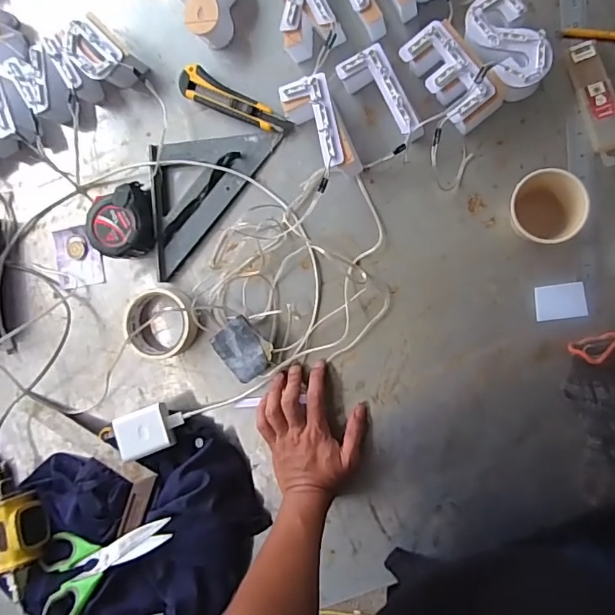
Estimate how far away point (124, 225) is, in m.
0.602
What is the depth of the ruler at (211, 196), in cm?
61.8
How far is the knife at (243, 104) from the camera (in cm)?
61.4
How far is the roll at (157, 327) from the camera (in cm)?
61.7
